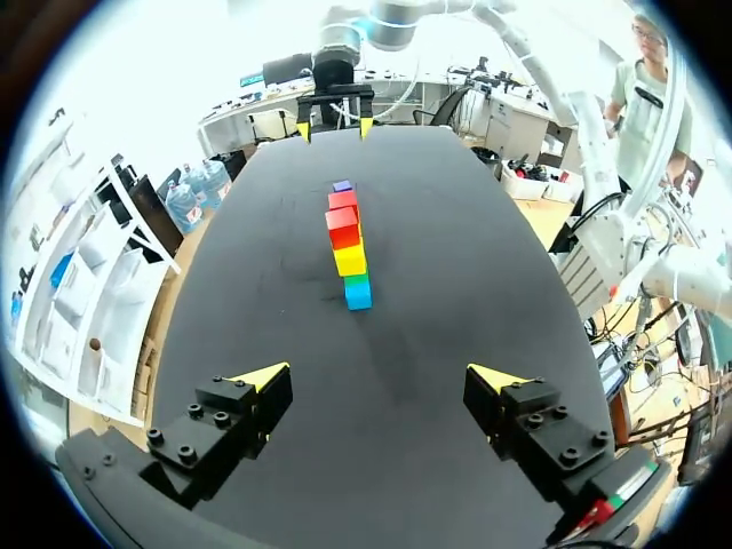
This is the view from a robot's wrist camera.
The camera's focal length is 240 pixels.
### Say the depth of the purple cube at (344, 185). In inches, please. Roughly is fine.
~17 in

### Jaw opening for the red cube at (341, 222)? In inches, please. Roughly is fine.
~1 in

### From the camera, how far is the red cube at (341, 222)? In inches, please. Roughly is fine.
~9 in

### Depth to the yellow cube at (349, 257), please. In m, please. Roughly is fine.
~0.25 m

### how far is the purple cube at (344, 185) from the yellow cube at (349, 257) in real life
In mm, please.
~244 mm

